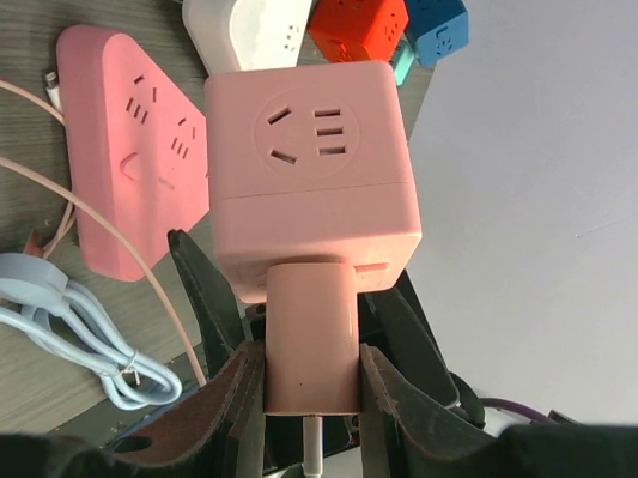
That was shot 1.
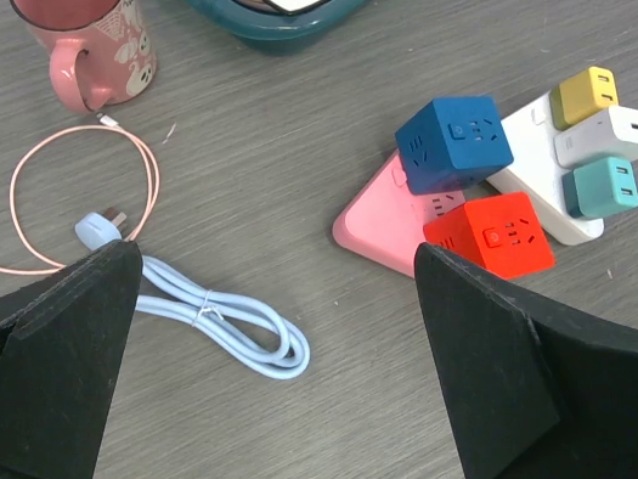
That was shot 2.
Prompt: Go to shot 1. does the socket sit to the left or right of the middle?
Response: Left

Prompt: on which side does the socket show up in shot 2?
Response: Right

